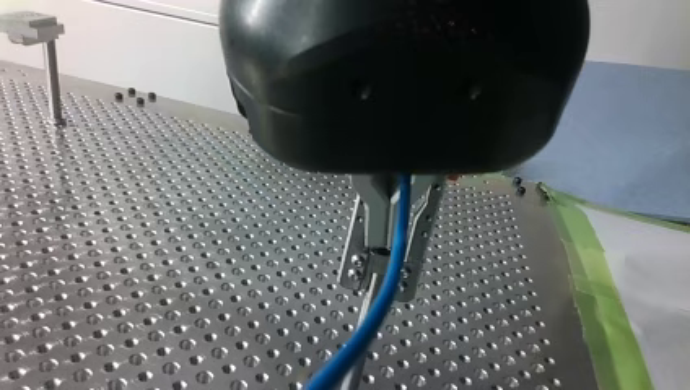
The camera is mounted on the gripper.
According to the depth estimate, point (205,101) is 115.1 cm from the camera.
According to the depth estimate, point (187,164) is 51.4 cm from the camera.
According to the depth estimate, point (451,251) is 45.4 cm from the camera.
